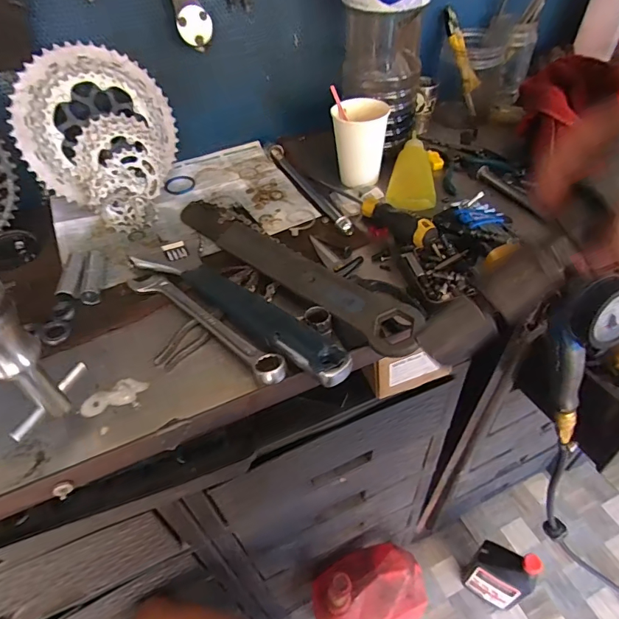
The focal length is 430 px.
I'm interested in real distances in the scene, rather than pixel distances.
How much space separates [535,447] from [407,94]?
0.843 metres

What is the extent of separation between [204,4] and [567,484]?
1306 millimetres

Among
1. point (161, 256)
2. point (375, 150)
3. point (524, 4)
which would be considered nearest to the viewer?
point (161, 256)

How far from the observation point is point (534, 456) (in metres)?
1.014

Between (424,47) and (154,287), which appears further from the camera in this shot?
(424,47)

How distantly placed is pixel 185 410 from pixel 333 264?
21.0 centimetres

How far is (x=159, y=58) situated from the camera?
52.0 cm

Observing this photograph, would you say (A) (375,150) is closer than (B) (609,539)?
Yes

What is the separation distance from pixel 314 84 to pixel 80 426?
0.541 m

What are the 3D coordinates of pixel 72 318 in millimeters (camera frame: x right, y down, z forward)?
(-233, 9, 424)

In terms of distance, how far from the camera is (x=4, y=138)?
45.9 centimetres

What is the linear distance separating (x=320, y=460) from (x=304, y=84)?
0.517 m

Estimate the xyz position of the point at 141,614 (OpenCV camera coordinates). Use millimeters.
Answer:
(-221, 401, 568)

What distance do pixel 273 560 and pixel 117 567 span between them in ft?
0.998

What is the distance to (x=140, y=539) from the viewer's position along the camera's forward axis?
465 mm

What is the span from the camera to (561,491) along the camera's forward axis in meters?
1.135

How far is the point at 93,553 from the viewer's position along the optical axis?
44.6 centimetres

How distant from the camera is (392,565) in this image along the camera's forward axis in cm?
74.6

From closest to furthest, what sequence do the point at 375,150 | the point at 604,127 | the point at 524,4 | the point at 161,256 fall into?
1. the point at 604,127
2. the point at 161,256
3. the point at 375,150
4. the point at 524,4

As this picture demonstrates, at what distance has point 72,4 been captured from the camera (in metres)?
0.445

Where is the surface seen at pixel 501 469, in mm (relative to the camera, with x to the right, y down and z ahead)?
(436, 364, 980)

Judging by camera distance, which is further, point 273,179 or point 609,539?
point 609,539

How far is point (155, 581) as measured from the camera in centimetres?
55.2
